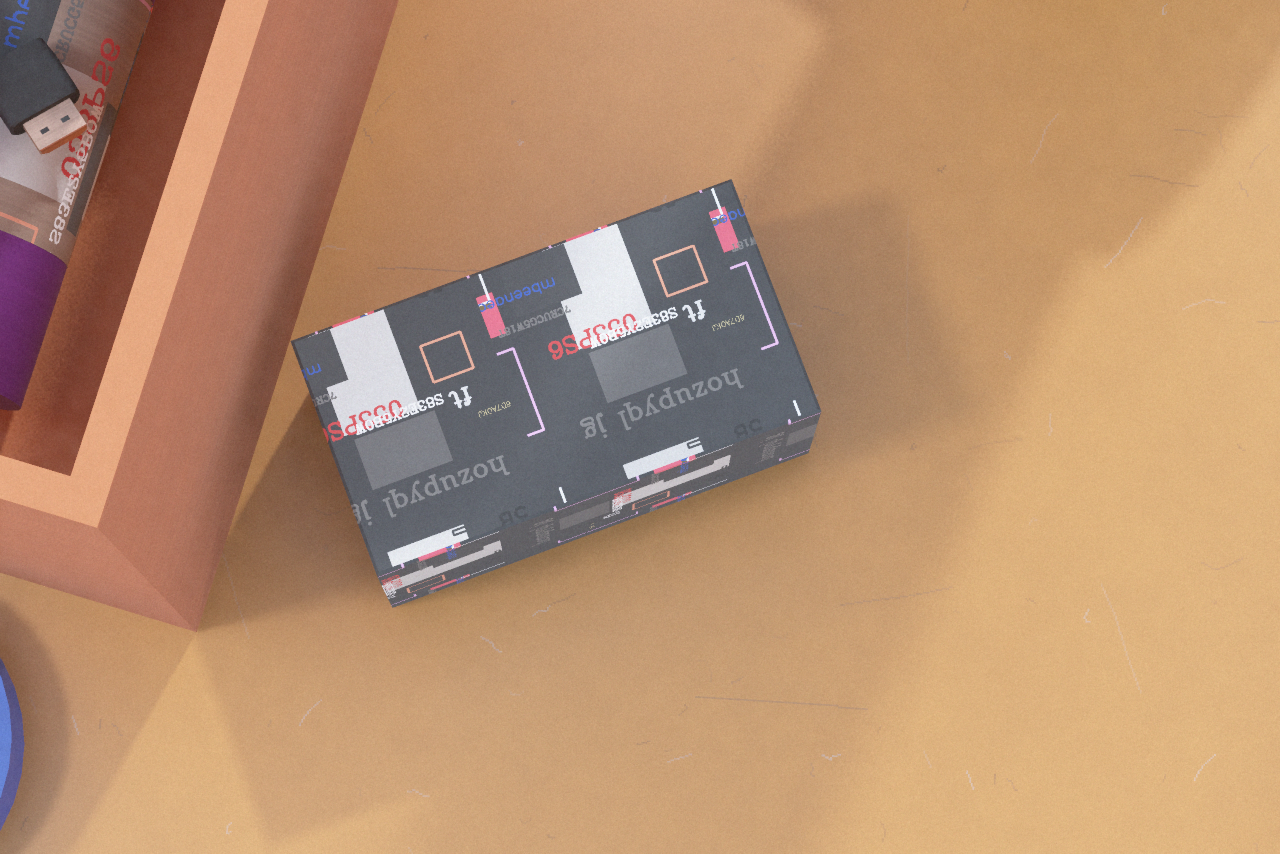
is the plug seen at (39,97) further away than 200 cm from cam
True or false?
false

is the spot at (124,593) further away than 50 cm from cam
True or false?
true

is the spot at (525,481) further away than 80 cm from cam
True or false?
true

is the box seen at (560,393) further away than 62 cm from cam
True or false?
true

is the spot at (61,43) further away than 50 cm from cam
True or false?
true

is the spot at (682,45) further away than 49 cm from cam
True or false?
true

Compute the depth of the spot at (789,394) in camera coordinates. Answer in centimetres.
107.3 cm

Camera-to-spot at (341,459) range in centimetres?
107.0 cm

